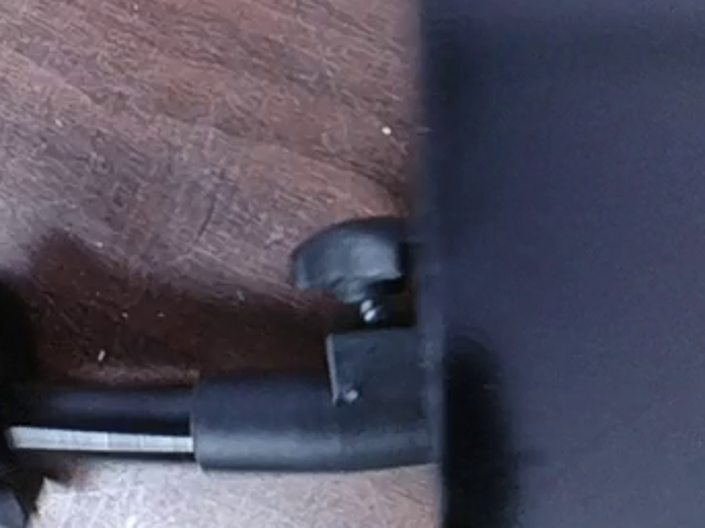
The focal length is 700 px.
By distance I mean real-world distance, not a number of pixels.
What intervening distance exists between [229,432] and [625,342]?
0.297 feet

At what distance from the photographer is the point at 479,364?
0.15m

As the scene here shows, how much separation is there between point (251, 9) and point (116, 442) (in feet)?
0.34

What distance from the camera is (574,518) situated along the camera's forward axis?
155 millimetres

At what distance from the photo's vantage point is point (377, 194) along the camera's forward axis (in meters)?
0.16

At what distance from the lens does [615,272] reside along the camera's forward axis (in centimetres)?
15.1

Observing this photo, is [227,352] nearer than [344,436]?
No

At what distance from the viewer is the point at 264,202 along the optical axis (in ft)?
0.54

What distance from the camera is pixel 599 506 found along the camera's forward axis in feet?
0.51

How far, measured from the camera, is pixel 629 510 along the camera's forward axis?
154mm

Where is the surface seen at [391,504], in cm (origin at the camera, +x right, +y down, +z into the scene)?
(0.9, 5.9, 16.6)

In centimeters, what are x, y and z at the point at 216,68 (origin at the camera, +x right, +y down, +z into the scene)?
(-3.3, -4.6, 16.2)

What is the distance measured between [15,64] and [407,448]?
0.14 meters

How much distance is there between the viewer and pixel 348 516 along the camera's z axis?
6.59 inches

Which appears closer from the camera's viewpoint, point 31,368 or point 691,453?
point 691,453

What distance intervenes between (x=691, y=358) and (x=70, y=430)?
0.14 m

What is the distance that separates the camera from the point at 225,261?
0.543ft

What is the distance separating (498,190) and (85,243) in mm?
103

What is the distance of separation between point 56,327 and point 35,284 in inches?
0.50

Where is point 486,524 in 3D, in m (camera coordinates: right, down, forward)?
(0.031, 0.063, 0.157)
